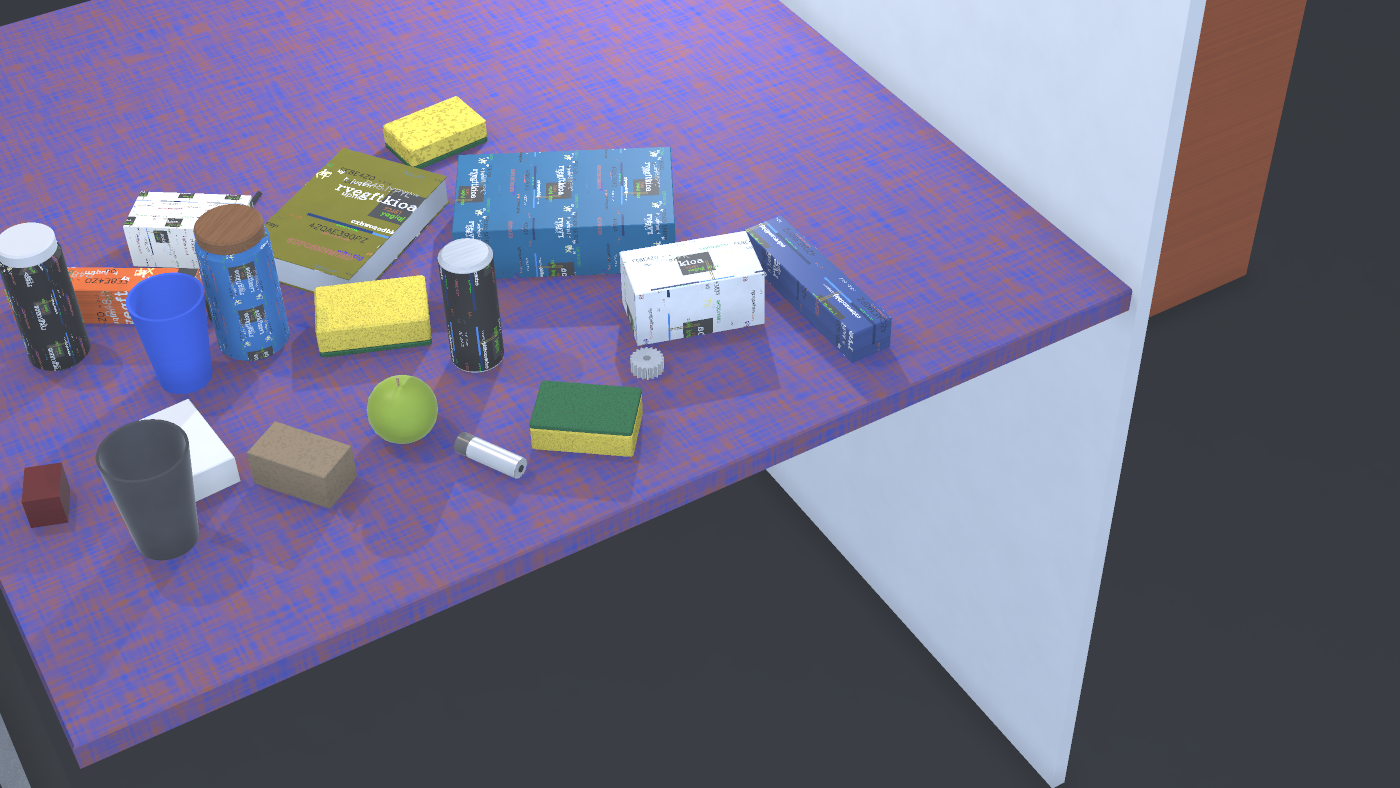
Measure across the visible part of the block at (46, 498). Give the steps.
Actual size ~ 5.6 cm
Edge pixels: (41, 465), (50, 524)
Size in pixels = sqrt((50 - 41)**2 + (524 - 465)**2) = 60 px
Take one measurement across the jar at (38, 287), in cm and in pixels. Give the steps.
Actual size ~ 15.3 cm
Edge pixels: (19, 224), (63, 369)
Size in pixels = sqrt((63 - 19)**2 + (369 - 224)**2) = 152 px
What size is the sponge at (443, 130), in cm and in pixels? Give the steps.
Actual size ~ 10.8 cm
Edge pixels: (391, 151), (479, 116)
Size in pixels = sqrt((479 - 391)**2 + (151 - 116)**2) = 95 px
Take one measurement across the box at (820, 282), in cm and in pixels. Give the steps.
Actual size ~ 5.8 cm
Edge pixels: (797, 308), (836, 267)
Size in pixels = sqrt((836 - 797)**2 + (308 - 267)**2) = 57 px
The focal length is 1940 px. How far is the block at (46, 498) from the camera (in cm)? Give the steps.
Distance from the camera = focal length * actual size / size in pixels = 1940 * 5.6 / 60 = 181.1 cm
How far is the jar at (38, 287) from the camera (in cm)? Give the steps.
Distance from the camera = focal length * actual size / size in pixels = 1940 * 15.3 / 152 = 195.3 cm
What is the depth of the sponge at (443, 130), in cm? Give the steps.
Distance from the camera = focal length * actual size / size in pixels = 1940 * 10.8 / 95 = 220.5 cm
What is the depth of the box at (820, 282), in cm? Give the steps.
Distance from the camera = focal length * actual size / size in pixels = 1940 * 5.8 / 57 = 197.4 cm
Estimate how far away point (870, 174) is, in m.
2.163
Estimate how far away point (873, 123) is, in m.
2.237
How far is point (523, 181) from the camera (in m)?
2.056
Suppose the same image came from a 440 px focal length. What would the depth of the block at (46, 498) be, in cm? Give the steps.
Distance from the camera = focal length * actual size / size in pixels = 440 * 5.6 / 60 = 41.1 cm
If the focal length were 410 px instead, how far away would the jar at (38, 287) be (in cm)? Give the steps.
Distance from the camera = focal length * actual size / size in pixels = 410 * 15.3 / 152 = 41.3 cm
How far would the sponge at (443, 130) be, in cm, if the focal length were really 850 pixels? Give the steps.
Distance from the camera = focal length * actual size / size in pixels = 850 * 10.8 / 95 = 96.6 cm
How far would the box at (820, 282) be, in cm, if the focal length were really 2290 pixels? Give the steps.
Distance from the camera = focal length * actual size / size in pixels = 2290 * 5.8 / 57 = 233.0 cm
